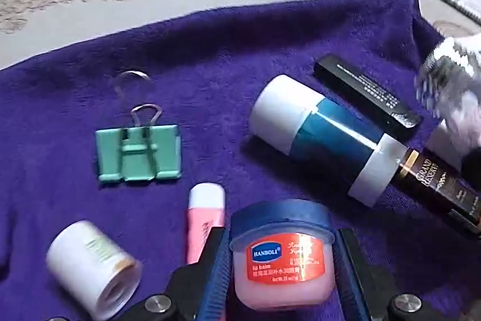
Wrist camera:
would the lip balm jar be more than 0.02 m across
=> Yep
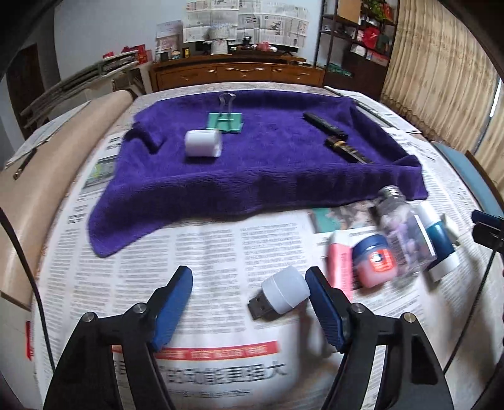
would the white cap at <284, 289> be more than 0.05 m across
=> Nope
